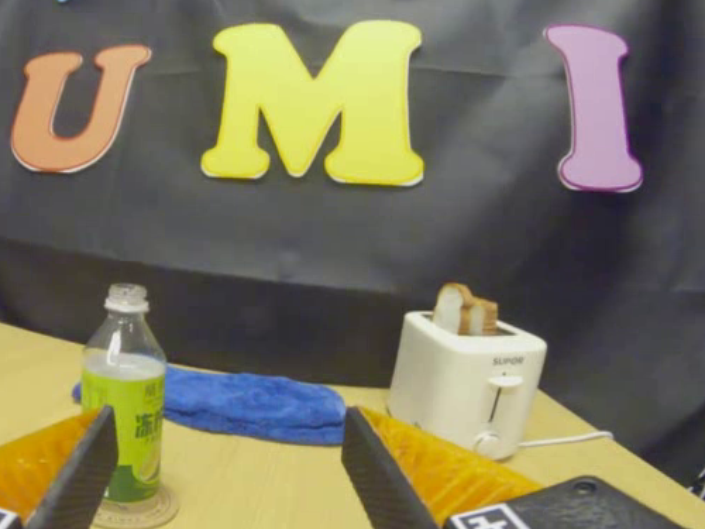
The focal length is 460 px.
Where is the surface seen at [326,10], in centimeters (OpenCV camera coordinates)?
(-2.1, -52.4, 70.9)

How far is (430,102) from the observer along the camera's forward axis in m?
0.678

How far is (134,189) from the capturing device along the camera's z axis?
71.7 cm

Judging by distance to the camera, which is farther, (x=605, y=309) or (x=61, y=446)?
(x=605, y=309)

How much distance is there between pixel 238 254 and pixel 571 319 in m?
0.550

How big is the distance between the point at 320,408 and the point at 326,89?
0.557 metres

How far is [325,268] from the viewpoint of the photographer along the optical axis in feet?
2.266

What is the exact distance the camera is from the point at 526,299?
2.175 feet

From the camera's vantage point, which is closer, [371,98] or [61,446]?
[61,446]

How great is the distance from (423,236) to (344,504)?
1.436ft

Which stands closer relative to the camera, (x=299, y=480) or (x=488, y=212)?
(x=299, y=480)

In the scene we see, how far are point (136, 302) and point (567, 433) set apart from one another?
56.4 cm

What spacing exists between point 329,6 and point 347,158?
1.147ft

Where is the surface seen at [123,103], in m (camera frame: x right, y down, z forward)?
(-0.428, -0.349, 0.727)

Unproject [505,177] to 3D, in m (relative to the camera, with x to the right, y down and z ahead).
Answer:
(0.240, -0.141, 0.653)

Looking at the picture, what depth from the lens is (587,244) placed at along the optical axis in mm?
642

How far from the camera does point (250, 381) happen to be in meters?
0.628

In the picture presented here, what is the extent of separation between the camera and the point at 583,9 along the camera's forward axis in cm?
64.2

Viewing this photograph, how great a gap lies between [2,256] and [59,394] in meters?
0.463

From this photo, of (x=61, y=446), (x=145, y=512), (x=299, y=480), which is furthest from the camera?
(x=299, y=480)

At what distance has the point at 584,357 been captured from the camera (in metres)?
0.658

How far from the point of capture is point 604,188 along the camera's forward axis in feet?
2.047

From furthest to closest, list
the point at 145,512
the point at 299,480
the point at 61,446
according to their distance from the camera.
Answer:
the point at 299,480, the point at 145,512, the point at 61,446
